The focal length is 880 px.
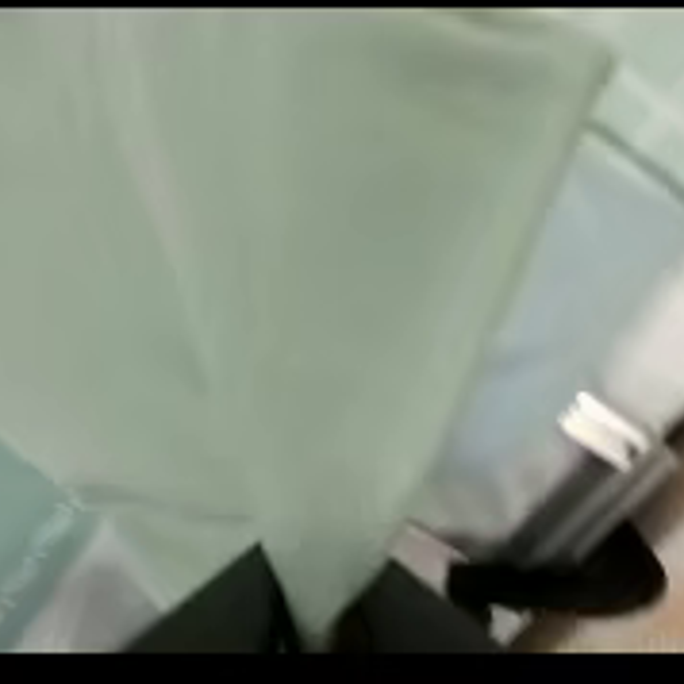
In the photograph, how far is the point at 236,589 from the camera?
0.15 meters

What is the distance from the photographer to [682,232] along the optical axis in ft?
1.45

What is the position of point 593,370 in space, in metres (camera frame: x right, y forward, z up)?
(0.129, 0.459, -0.015)

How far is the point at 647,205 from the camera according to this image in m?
0.44

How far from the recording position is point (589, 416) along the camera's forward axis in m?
0.46

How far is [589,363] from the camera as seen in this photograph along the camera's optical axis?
1.501 ft

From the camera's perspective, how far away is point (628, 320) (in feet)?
1.49

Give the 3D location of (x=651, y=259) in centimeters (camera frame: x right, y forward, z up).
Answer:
(15.2, 44.4, 4.1)

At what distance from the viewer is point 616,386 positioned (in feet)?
1.52

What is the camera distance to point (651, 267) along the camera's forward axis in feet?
1.46

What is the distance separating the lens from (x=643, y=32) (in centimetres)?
40.9
